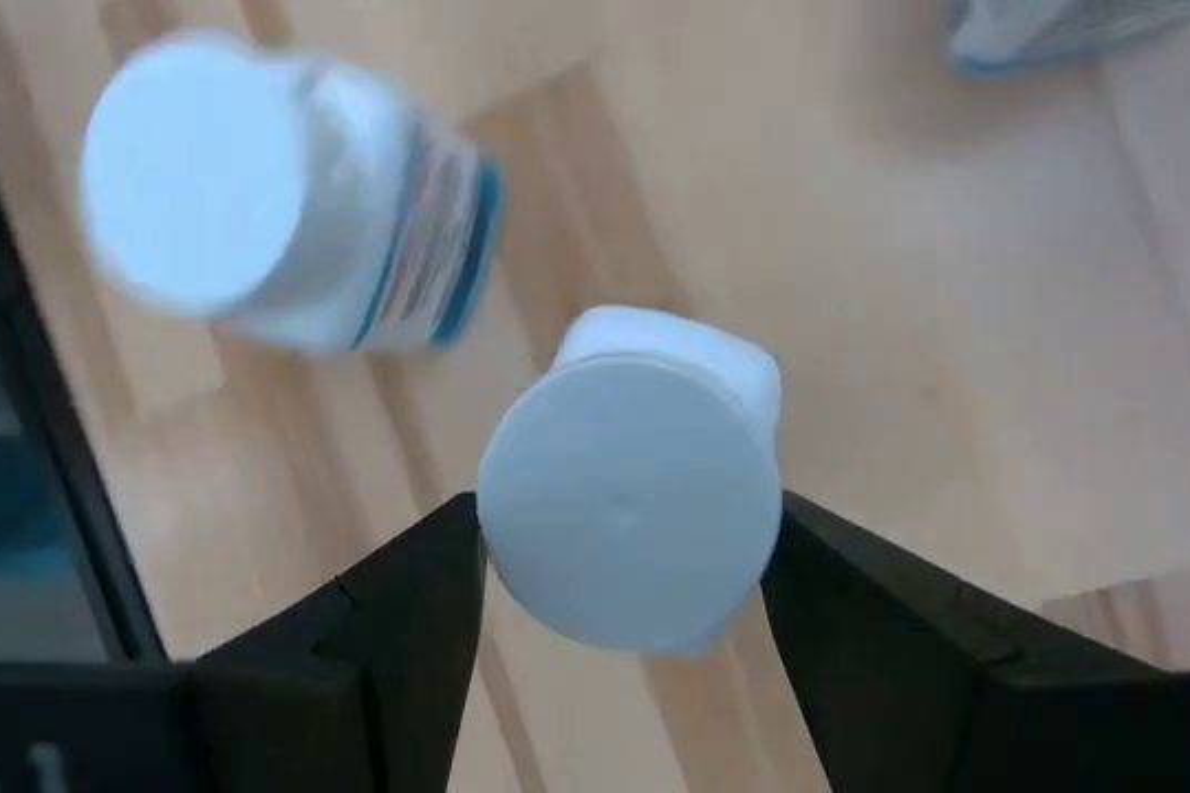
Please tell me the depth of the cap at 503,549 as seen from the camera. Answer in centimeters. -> Approx. 9.3 centimeters
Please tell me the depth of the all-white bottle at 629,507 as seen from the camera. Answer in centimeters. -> Approx. 8.9 centimeters
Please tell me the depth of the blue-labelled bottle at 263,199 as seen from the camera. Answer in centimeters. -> Approx. 10.1 centimeters
